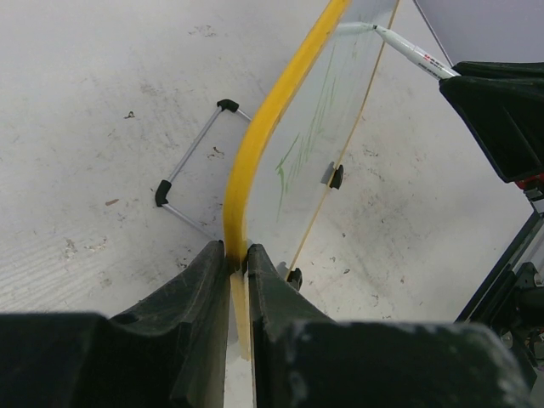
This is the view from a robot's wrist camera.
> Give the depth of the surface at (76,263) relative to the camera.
approximately 293 mm
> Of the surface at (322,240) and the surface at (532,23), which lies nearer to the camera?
the surface at (322,240)
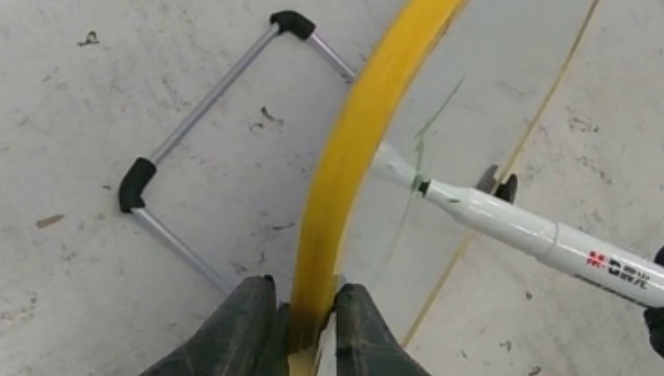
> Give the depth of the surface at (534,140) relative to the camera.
approximately 510 mm
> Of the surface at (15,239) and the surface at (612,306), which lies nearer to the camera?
the surface at (15,239)
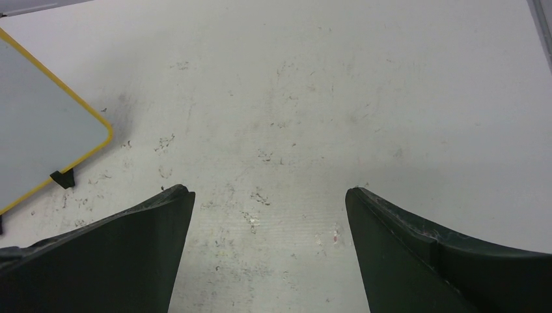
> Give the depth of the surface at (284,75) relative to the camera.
approximately 426 mm
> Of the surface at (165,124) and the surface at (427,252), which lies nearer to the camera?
the surface at (427,252)
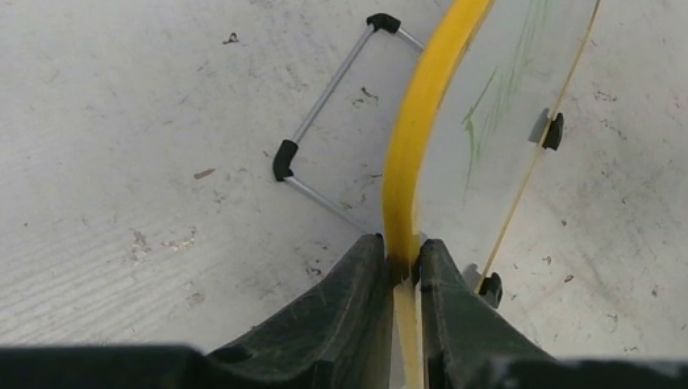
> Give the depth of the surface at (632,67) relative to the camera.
approximately 524 mm
